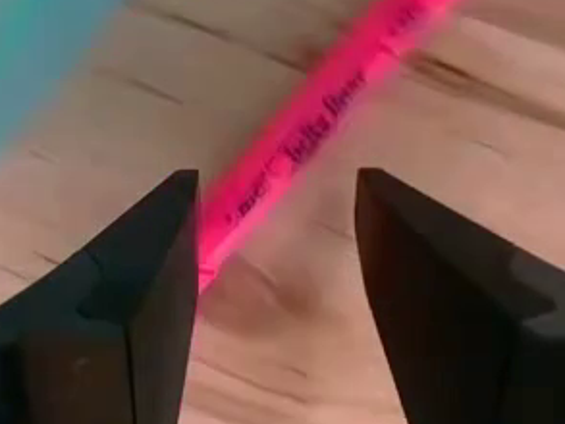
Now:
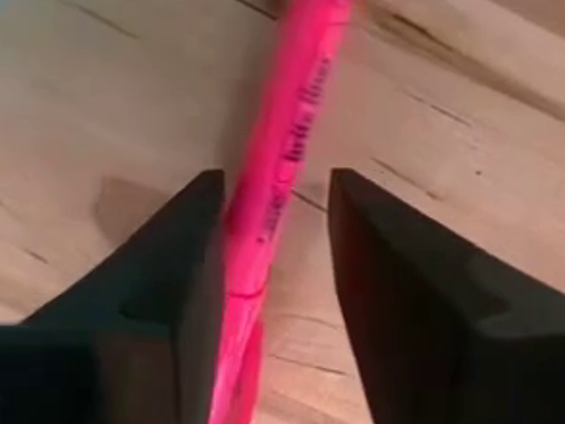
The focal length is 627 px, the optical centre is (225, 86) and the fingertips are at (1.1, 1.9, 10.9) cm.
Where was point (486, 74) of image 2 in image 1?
[524, 105]
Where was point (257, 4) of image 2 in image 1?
[290, 60]
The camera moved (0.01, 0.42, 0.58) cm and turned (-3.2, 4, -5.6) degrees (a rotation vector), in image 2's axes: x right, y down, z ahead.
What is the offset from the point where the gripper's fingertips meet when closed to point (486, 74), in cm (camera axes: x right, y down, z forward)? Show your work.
Same point in image 1: (524, 105)
Lens distortion: small
Without the rotation = (524, 105) rotated by (3.2, -4, 5.6) degrees = (470, 96)
Shift in y = 96 - 74 = 22 px
Pixels from centre = 96 - 86 = 10 px
Depth = (focal length · move down - pixels from centre · move ahead) / shift = (627 · 0.42 - 10 · 0.58) / 22 = (263.34 - 5.8) / 22 = 257.54 / 22 = 11.7 cm
Right of the camera = (x - centre x) · depth / focal length = (486 - 225) · 11.7 / 627 = 4.9 cm
Down from the camera = (y - centre y) · depth / focal length = (74 - 86) · 11.7 / 627 = -0.2 cm
Offset = (right, down, depth) - fingertips = (4.9, -0.2, 11.7) - (1.1, 1.9, 10.9) = (3.8, -2.1, 0.8) cm
If I closed now, would that point be between the fingertips? maybe
